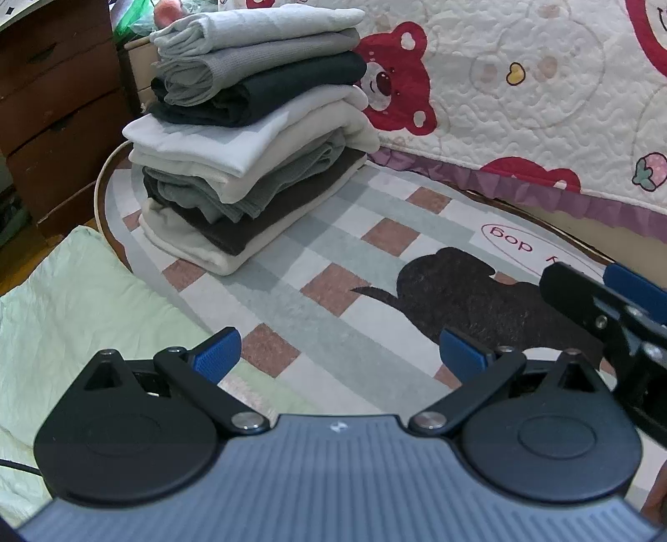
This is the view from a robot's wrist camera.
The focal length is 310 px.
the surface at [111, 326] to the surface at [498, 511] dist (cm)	45.8
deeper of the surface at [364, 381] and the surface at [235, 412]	surface at [364, 381]
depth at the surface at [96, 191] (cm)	59.0
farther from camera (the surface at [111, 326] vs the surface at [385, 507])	surface at [111, 326]
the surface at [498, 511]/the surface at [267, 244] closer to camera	surface at [498, 511]
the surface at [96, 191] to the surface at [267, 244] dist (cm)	51.8
